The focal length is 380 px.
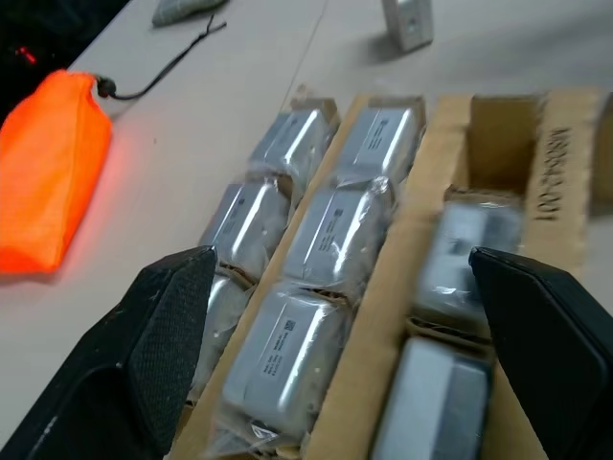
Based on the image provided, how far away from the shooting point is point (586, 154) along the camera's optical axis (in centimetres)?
12.9

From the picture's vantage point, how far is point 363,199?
0.135 meters

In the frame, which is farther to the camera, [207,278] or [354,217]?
[354,217]

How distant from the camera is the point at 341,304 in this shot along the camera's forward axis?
123 millimetres

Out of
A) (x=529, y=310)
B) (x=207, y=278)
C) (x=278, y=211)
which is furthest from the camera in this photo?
(x=278, y=211)

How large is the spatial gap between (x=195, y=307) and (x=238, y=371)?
0.040 meters

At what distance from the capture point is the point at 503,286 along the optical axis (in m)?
0.084

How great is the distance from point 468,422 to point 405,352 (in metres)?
0.023

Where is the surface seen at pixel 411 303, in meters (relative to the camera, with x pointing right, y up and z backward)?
(0.030, -0.021, -0.111)

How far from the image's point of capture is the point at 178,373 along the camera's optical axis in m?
0.074

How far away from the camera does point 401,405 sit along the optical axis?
0.314 ft

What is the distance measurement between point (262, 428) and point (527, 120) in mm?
144

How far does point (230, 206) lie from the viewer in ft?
0.520

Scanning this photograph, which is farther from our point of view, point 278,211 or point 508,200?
point 278,211

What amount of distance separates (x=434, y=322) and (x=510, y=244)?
3.2 cm

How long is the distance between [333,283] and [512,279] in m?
0.056

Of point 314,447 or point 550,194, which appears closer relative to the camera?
point 314,447

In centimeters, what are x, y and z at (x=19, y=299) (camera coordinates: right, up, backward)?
(-18.8, -4.3, -24.3)

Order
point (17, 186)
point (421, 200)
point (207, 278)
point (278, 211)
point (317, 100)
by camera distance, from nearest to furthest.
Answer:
point (207, 278), point (421, 200), point (278, 211), point (317, 100), point (17, 186)

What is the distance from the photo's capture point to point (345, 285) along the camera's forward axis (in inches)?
4.89

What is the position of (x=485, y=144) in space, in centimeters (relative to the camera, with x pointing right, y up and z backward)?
(7.4, 3.7, -15.8)

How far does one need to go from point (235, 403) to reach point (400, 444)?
49 millimetres

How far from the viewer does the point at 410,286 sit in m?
0.120
